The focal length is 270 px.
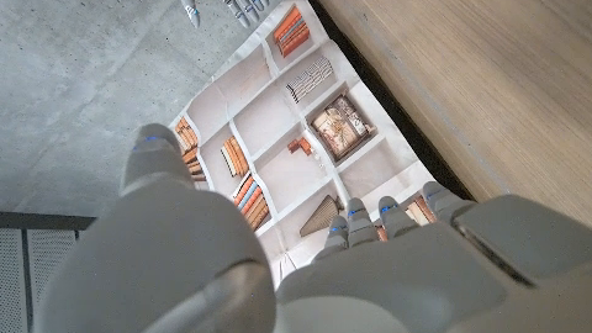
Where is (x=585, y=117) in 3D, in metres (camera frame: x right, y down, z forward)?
(0.175, -0.027, 0.154)

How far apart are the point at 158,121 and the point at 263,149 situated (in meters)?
0.733

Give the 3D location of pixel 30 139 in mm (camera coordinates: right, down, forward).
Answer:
(-995, -89, 1107)

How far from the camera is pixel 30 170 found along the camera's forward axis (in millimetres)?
1204

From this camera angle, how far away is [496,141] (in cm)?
28.7

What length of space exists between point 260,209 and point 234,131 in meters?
0.245

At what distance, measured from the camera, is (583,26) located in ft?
0.407

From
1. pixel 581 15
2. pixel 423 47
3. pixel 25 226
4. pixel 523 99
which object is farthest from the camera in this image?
pixel 25 226

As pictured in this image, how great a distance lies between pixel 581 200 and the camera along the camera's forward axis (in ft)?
0.672

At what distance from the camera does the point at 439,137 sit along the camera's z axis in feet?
1.667

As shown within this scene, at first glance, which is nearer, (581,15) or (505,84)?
(581,15)

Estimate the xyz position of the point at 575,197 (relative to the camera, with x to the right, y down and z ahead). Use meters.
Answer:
(0.232, 0.024, 0.210)

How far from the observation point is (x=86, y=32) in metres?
0.929

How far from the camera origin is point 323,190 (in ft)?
2.326

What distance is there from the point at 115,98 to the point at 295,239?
3.007 ft

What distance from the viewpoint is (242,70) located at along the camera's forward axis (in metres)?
0.953

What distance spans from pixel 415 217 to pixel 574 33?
0.497 metres

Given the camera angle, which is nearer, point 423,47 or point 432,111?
point 423,47

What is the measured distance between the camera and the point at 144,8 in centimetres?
94.6

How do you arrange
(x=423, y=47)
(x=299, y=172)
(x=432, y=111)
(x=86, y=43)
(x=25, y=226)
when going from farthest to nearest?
(x=25, y=226) → (x=86, y=43) → (x=299, y=172) → (x=432, y=111) → (x=423, y=47)

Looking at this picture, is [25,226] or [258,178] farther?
[25,226]

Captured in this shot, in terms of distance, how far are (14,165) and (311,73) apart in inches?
48.37

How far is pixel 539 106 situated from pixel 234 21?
3.658ft
